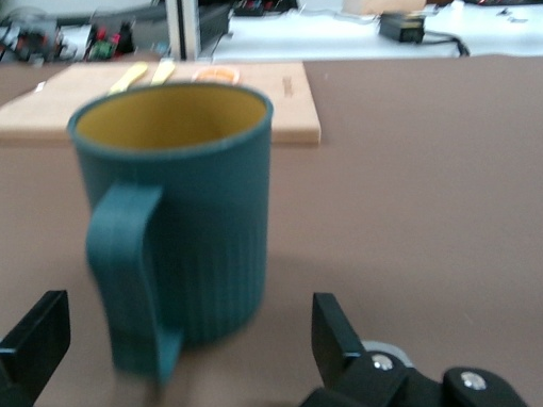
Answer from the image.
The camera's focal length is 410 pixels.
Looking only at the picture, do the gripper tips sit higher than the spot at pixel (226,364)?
yes
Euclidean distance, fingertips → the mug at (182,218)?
approx. 47 mm
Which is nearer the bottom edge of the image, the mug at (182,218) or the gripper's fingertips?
the gripper's fingertips
